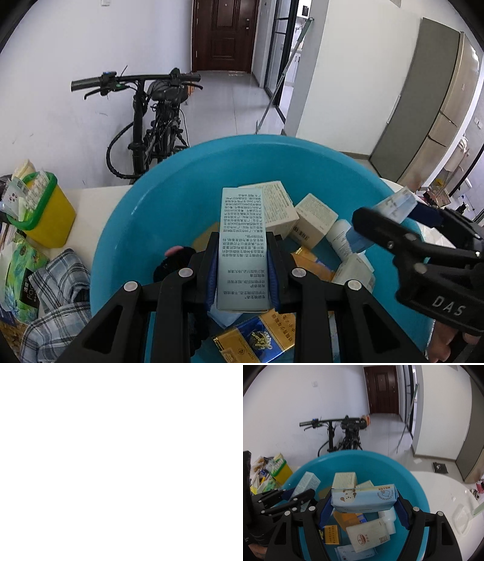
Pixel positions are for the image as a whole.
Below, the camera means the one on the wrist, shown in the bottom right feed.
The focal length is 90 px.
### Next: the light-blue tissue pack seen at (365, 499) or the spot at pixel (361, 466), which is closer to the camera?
The light-blue tissue pack seen at (365, 499).

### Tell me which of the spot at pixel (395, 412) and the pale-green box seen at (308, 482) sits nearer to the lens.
The pale-green box seen at (308, 482).

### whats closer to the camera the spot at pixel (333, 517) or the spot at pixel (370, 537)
The spot at pixel (370, 537).

